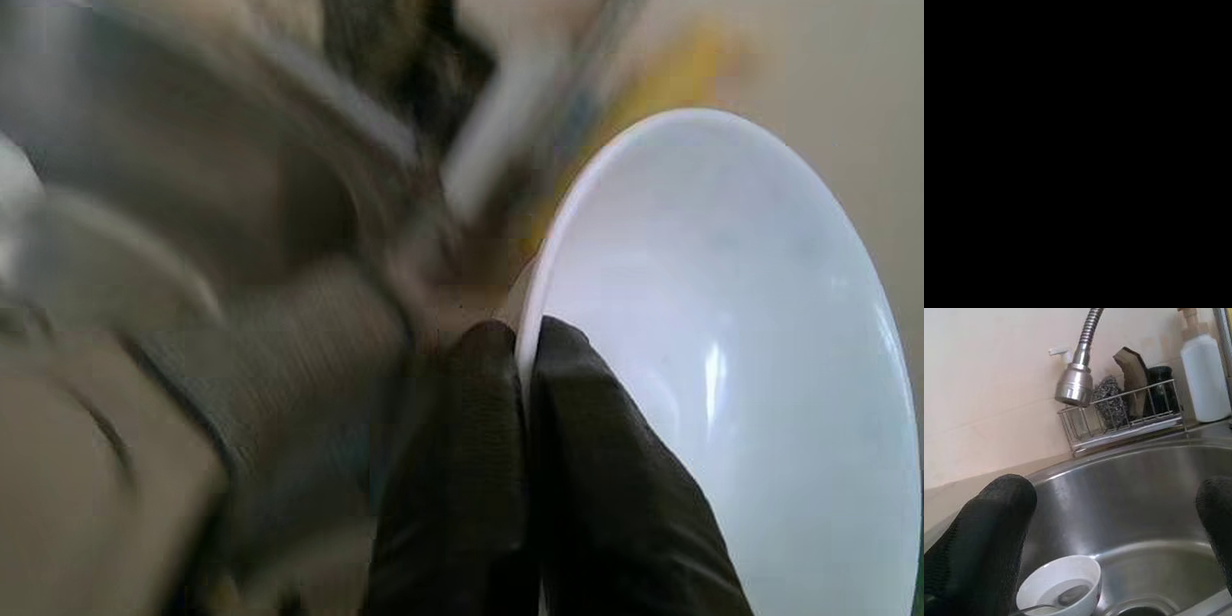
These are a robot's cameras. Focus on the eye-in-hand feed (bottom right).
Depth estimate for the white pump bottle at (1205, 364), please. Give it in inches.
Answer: About 18.2 in.
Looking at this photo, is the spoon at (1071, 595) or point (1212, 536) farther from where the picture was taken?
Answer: The spoon at (1071, 595).
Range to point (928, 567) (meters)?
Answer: About 0.063 m.
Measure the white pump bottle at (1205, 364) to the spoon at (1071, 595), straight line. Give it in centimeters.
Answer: About 38.5 cm.
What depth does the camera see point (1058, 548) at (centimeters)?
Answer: About 50.4 cm.
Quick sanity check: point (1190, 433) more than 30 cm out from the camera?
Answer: Yes.
